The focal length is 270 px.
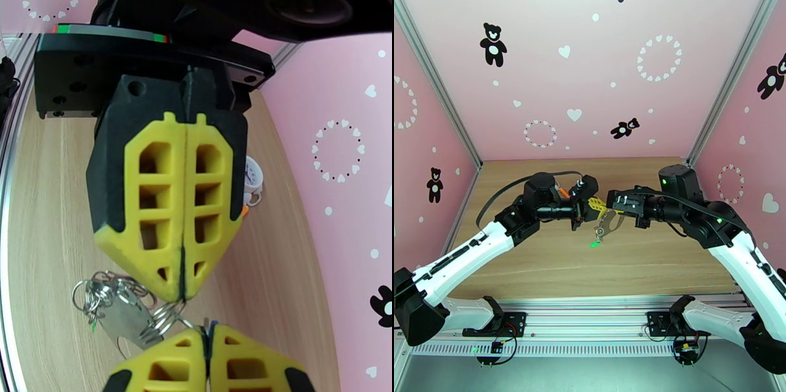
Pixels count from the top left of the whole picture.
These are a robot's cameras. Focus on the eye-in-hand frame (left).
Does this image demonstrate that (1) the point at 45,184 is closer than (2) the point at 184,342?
No

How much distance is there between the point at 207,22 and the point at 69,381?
447 millimetres

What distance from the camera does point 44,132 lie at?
45.3 cm

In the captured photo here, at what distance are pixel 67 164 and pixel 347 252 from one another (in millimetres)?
659

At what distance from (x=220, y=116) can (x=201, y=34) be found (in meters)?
0.039

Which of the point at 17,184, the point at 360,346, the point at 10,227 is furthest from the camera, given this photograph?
the point at 360,346

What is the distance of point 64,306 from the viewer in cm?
34.9

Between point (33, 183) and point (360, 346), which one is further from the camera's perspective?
point (360, 346)

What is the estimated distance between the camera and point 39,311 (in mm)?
325

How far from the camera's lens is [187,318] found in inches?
17.11

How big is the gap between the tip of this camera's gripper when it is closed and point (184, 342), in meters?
0.017

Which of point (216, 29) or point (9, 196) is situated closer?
point (216, 29)

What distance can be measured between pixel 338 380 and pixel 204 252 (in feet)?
2.438

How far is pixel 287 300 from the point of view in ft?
1.809

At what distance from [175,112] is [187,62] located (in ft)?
0.070

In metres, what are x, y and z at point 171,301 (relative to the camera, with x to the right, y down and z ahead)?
(-0.008, 0.036, 0.088)

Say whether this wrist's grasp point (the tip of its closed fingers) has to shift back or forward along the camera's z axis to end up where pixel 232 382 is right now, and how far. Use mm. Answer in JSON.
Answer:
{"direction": "back", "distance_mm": 33}

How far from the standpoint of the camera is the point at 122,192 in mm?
77

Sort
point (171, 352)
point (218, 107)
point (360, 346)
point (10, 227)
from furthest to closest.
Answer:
point (360, 346) > point (10, 227) > point (218, 107) > point (171, 352)

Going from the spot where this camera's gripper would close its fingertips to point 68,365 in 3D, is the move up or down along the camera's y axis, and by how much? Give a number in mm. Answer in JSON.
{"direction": "down", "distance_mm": 200}

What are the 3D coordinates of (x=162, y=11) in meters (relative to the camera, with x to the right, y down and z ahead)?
(-0.014, -0.075, 0.089)

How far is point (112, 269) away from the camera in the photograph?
414 mm

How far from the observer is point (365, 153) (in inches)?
22.02

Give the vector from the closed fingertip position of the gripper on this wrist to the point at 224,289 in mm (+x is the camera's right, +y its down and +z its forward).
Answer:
(48, 126, 404)

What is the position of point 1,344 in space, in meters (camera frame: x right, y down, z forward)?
(-0.300, 0.221, 0.271)

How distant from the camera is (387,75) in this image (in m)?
0.487

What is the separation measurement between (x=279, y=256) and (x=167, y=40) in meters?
0.578
